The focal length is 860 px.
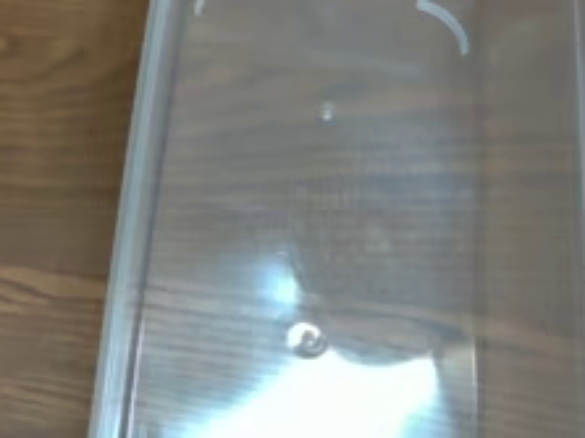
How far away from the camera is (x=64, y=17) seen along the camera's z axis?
1.421 feet

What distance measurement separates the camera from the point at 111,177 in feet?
1.331

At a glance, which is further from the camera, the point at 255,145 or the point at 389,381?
the point at 255,145

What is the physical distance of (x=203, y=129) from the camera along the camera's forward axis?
0.426m

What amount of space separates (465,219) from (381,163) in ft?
0.162

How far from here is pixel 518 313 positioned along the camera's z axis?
42.5 centimetres

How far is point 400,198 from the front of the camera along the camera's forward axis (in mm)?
435

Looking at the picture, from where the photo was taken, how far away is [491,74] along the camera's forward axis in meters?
0.472

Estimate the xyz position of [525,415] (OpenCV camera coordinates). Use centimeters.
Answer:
(10.6, 9.1, 40.6)

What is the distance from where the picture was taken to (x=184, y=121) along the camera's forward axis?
42.6cm

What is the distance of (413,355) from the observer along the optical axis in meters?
0.406

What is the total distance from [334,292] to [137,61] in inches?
6.02

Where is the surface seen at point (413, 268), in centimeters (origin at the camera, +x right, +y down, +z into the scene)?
(5.6, 2.5, 42.2)

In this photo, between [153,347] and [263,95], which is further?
[263,95]

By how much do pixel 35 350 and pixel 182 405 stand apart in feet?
0.230

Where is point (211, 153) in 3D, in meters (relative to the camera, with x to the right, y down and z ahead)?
(-0.041, -0.032, 0.422)

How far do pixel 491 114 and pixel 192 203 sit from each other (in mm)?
166

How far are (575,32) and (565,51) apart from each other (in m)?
0.011

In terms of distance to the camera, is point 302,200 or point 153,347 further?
point 302,200

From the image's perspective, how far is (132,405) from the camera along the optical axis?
14.49 inches

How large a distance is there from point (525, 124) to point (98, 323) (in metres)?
0.244
